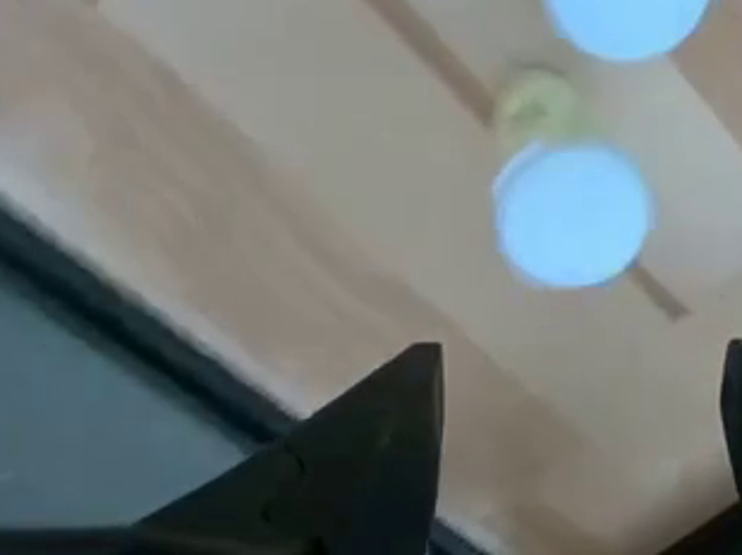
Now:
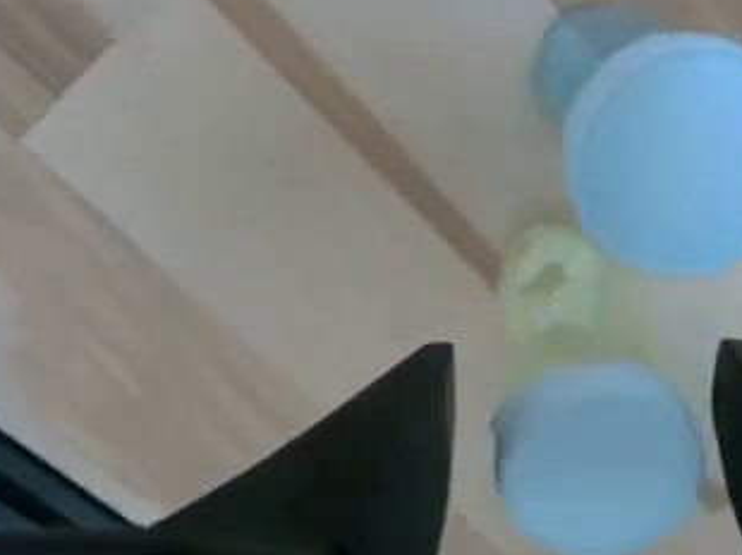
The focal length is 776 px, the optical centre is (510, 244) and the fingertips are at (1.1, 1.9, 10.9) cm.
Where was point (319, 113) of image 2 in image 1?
out of view
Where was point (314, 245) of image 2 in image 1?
[338, 89]
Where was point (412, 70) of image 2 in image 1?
out of view
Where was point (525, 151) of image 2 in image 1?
[512, 7]
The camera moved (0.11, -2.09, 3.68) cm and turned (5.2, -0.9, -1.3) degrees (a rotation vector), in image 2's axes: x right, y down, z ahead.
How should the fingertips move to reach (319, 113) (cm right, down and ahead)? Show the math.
Match in image 1: out of view, so can't triangulate
Estimated depth: about 14.2 cm
Right of the camera = (x - centre x) * depth / focal length = (319 - 510) * 14.2 / 776 = -3.5 cm
Down from the camera = (y - centre y) * depth / focal length = (113 - 244) * 14.2 / 776 = -2.4 cm
From the fingertips = (right, down, depth) - fingertips = (-3.5, -2.4, 14.2) - (1.1, 1.9, 10.9) = (-4.6, -4.3, 3.3) cm
If I closed now, would that point be between the fingertips? no
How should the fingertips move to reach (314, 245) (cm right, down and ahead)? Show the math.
Match in image 1: (338, 89)
Lens distortion: small
Corrected for the turn = (338, 89) rotated by (-5.2, 0.9, 1.3) degrees = (356, 158)
Disparity in y = 158 - 245 = -87 px
Pixels from centre = 158 - 244 = -86 px
Depth = (focal length * move down - pixels from centre * move ahead) / disparity = (776 * (-2.09) - (-86) * 3.68) / (-87) = (-1621.84 - (-316.48)) / (-87) = -1305.36 / (-87) = 15.0 cm
Right of the camera = (x - centre x) * depth / focal length = (314 - 510) * 15.0 / 776 = -3.8 cm
Down from the camera = (y - centre y) * depth / focal length = (245 - 244) * 15.0 / 776 = 0.0 cm
From the fingertips = (right, down, depth) - fingertips = (-3.8, 0.0, 15.0) - (1.1, 1.9, 10.9) = (-4.9, -1.9, 4.1) cm
If I closed now, would that point be between the fingertips? no
